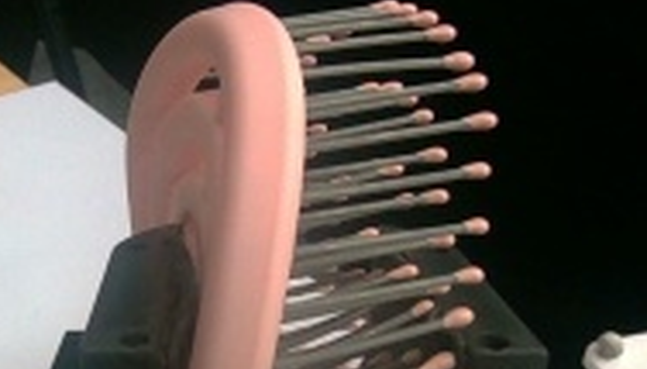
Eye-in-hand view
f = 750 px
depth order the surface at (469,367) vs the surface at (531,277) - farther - the surface at (531,277)
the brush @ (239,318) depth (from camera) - 0.071 m
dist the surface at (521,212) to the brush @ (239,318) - 1.071 m
